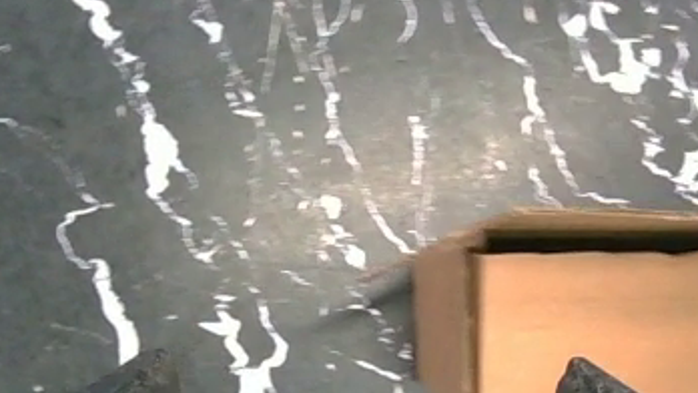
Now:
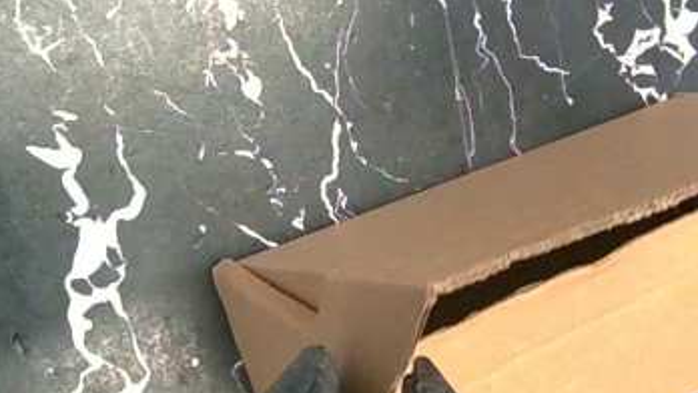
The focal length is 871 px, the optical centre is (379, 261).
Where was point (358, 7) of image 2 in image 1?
[430, 184]
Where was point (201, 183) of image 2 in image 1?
[326, 333]
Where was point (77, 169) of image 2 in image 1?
[237, 334]
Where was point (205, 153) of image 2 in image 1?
[326, 310]
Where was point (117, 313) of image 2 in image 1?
out of view
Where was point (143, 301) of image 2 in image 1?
out of view
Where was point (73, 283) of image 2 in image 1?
out of view
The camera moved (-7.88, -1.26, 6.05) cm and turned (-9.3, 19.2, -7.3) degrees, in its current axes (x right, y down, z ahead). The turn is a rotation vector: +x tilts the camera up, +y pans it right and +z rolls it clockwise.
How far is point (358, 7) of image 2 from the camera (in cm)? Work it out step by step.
In image 1: (430, 184)
Lens distortion: small
Corrected for the turn = (430, 184) rotated by (9.3, -19.2, 7.3) degrees = (149, 20)
Parallax in x = 149 − 358 = -209 px
Pixels from centre = 149 − 379 = -230 px
Depth = (focal length × move right − pixels from centre × move ahead) / parallax = (871 × (-7.88) − (-230) × 6.05) / (-209) = (-6863.48 − (-1391.5)) / (-209) = -5471.98 / (-209) = 26.2 cm
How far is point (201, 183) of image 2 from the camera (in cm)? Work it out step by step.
In image 1: (326, 333)
Lens distortion: small
Corrected for the turn = (326, 333) rotated by (9.3, -19.2, 7.3) degrees = (15, 163)
Parallax in x = 15 − 201 = -186 px
Pixels from centre = 15 − 379 = -364 px
Depth = (focal length × move right − pixels from centre × move ahead) / parallax = (871 × (-7.88) − (-364) × 6.05) / (-186) = (-6863.48 − (-2202.2)) / (-186) = -4661.28 / (-186) = 25.1 cm
